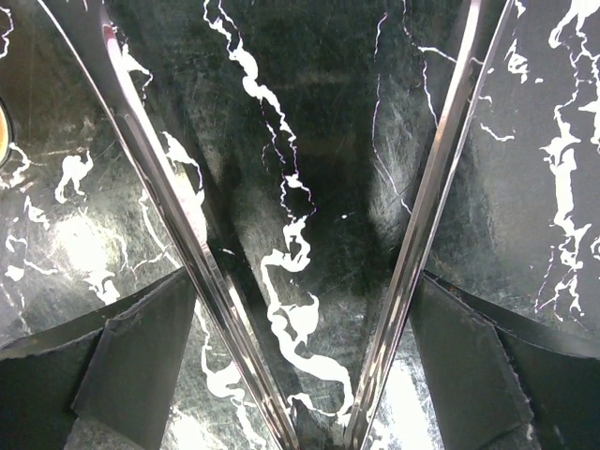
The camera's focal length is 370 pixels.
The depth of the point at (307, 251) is 15 cm.
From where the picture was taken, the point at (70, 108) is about 13 cm away.
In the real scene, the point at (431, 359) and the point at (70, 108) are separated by 15 cm, point to point.
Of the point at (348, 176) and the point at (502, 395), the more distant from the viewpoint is the point at (348, 176).
